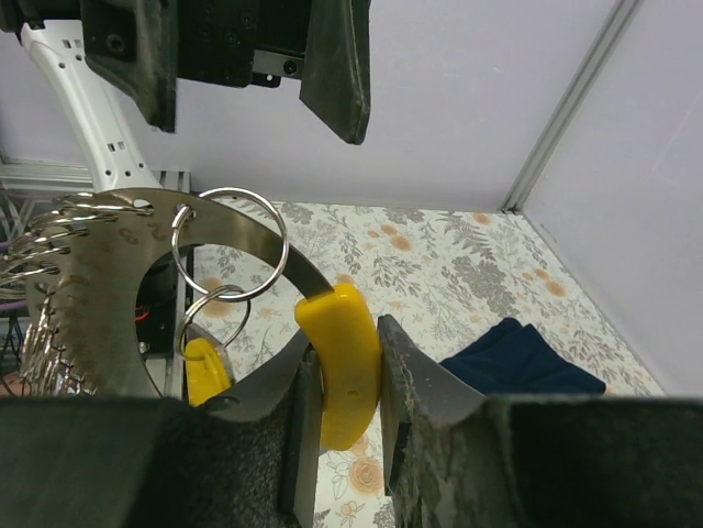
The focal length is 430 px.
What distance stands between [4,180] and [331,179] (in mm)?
540

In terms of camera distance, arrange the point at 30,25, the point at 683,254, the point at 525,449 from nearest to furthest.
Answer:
1. the point at 525,449
2. the point at 30,25
3. the point at 683,254

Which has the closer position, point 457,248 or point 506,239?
point 457,248

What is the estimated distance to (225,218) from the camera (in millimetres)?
104

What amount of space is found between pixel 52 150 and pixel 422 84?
25.12 inches

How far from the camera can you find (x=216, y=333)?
550mm

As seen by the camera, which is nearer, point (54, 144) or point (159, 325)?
point (159, 325)

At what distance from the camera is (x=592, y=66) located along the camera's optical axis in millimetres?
805

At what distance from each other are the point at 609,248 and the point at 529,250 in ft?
0.47

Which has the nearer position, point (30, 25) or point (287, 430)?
point (287, 430)

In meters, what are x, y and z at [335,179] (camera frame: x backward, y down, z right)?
(-0.867, -0.179, -0.040)

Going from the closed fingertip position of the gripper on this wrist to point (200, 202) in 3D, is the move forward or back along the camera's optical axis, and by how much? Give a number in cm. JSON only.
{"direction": "back", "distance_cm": 4.7}

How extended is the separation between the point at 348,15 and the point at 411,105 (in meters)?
0.71

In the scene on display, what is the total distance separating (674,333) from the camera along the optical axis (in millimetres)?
681

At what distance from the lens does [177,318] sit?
1.774ft

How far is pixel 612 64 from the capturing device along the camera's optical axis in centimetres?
78.5

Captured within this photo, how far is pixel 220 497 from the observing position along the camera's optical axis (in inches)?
1.94

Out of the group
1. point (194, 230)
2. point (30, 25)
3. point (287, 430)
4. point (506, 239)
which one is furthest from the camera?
point (506, 239)

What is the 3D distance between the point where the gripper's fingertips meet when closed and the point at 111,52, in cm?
12.7

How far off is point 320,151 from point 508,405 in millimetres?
817

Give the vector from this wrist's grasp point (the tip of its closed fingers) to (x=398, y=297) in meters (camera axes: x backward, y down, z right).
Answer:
(-0.531, 0.026, 0.068)

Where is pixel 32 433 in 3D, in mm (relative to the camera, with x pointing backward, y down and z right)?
(-33, 13, -25)

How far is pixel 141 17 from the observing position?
0.11m

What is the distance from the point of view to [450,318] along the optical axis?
67.5 cm

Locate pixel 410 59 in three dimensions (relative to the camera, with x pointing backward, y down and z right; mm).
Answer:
(-736, -359, 95)

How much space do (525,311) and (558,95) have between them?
0.46 m

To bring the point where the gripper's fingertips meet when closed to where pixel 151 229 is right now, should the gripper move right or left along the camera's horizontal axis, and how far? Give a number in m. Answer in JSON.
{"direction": "left", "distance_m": 0.049}
